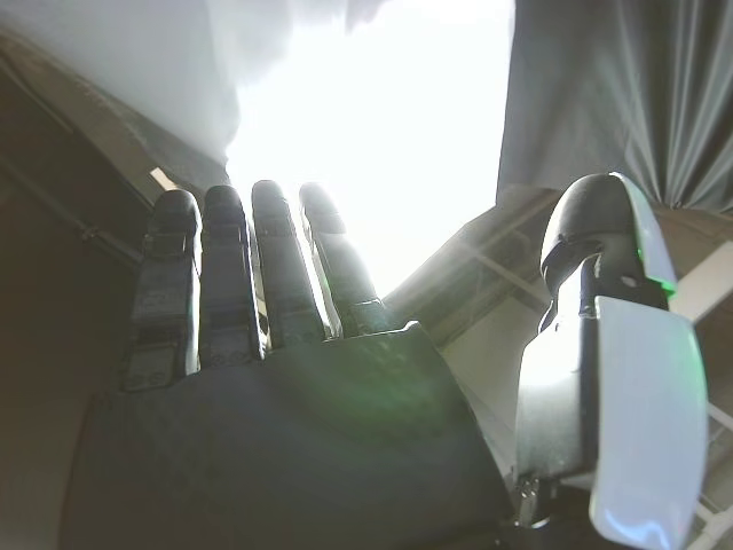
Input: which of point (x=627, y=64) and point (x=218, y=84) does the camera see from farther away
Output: point (x=627, y=64)
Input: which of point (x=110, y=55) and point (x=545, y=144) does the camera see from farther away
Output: point (x=545, y=144)
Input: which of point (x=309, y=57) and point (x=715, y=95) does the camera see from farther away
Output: point (x=715, y=95)
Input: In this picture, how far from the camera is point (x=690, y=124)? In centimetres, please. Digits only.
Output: 80.2
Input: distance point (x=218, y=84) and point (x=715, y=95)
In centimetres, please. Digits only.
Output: 100.4
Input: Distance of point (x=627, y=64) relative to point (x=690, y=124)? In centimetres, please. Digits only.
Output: 20.3
